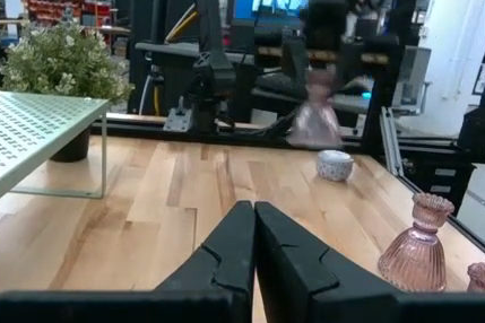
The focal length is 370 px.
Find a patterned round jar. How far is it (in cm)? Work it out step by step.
Position in the image: (335, 164)
Edge pixels: (317, 162), (352, 169)
Span in pixels = √((352 - 317)² + (169 - 162)²) = 36 px
True span ≈ 6.0 cm
Depth = focal length × true span / span in pixels = 370 × 6.0 / 36 = 61.7 cm
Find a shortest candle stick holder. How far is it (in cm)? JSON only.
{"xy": [413, 269], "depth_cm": 36.6}
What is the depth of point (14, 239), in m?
0.399
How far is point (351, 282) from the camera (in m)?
0.061
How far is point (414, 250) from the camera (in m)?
0.378
